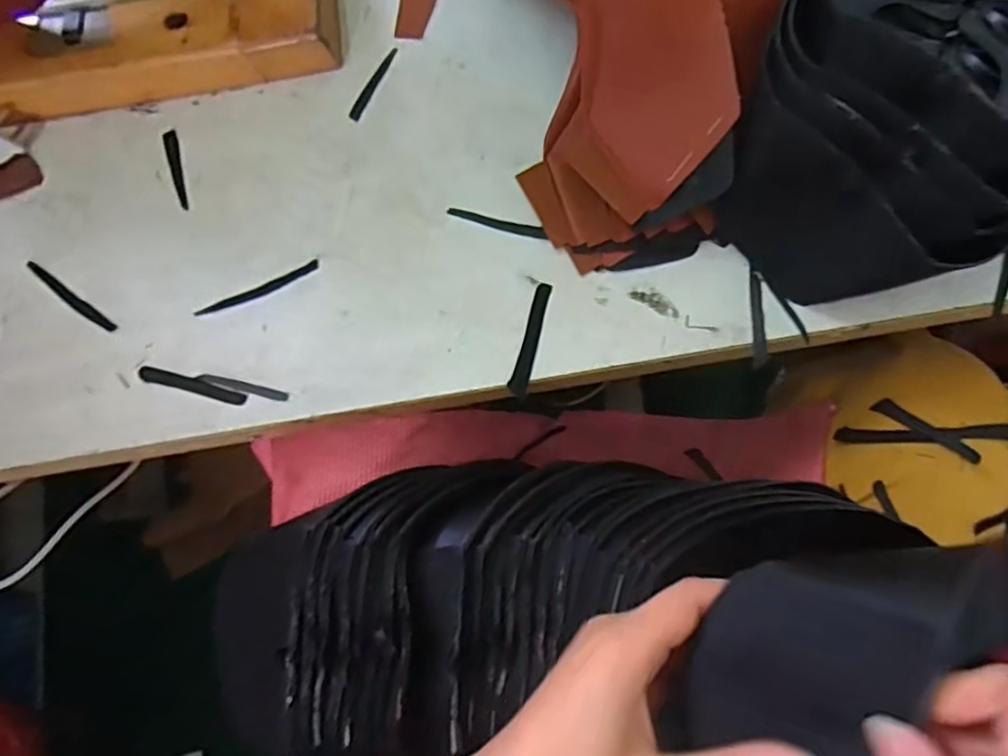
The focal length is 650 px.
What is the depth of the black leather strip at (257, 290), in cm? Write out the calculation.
Edge pixels: (197, 316), (319, 263)
True size ≈ 7.4 cm
Size in pixels = √((319 - 197)² + (316 - 263)²) = 133 px
Distance = focal length × true size / size in pixels = 650 × 7.4 / 133 = 36.2 cm
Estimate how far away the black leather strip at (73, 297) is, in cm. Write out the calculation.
Edge pixels: (26, 263), (114, 331)
True size ≈ 6.3 cm
Size in pixels = √((114 - 26)² + (331 - 263)²) = 111 px
Distance = focal length × true size / size in pixels = 650 × 6.3 / 111 = 36.9 cm
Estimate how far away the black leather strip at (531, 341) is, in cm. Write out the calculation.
Edge pixels: (541, 283), (515, 398)
True size ≈ 6.5 cm
Size in pixels = √((541 - 515)² + (398 - 283)²) = 118 px
Distance = focal length × true size / size in pixels = 650 × 6.5 / 118 = 35.8 cm
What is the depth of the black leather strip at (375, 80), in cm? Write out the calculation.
Edge pixels: (393, 47), (351, 121)
True size ≈ 5.1 cm
Size in pixels = √((393 - 351)² + (121 - 47)²) = 85 px
Distance = focal length × true size / size in pixels = 650 × 5.1 / 85 = 39.0 cm
